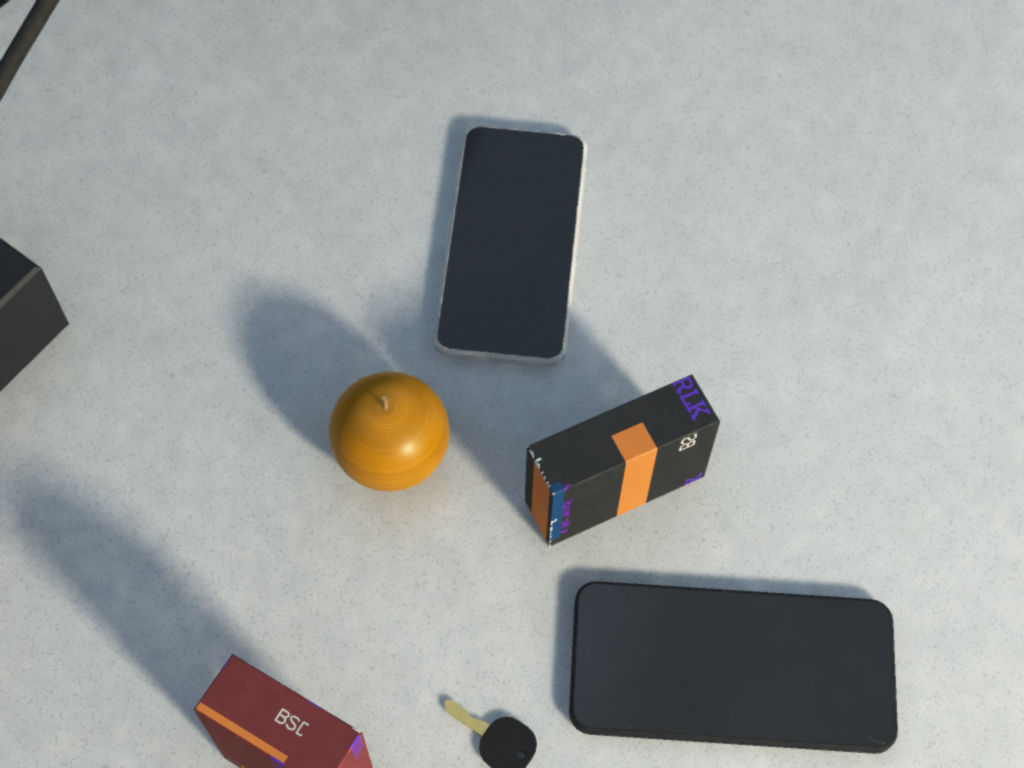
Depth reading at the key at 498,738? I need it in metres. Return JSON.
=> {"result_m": 0.76}
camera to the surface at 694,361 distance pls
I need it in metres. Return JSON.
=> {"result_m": 0.85}
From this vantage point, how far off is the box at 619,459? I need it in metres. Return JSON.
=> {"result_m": 0.75}
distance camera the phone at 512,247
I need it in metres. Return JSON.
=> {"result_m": 0.88}
